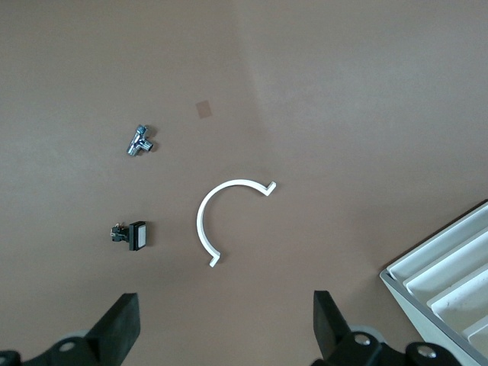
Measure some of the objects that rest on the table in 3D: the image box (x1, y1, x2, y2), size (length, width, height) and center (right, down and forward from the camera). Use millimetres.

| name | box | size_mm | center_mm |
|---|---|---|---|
| black electrical component | [111, 221, 146, 251] | [65, 50, 31] | [-221, 100, 563] |
| white curved plastic part | [197, 179, 277, 268] | [197, 93, 23] | [-34, 53, 562] |

